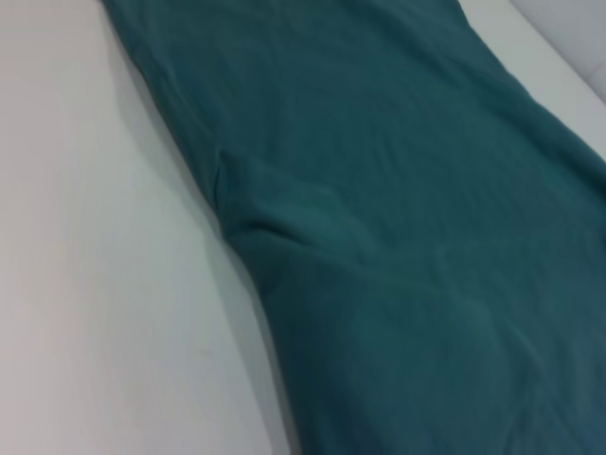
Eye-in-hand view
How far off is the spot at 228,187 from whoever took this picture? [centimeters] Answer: About 27.4 cm.
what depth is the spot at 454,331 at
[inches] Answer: About 10.5 in.
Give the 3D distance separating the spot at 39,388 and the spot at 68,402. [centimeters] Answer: About 1.0 cm.
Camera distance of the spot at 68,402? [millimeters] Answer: About 179 mm.
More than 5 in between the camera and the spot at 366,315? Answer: Yep.
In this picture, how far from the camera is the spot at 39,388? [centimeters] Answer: About 17.8 cm.
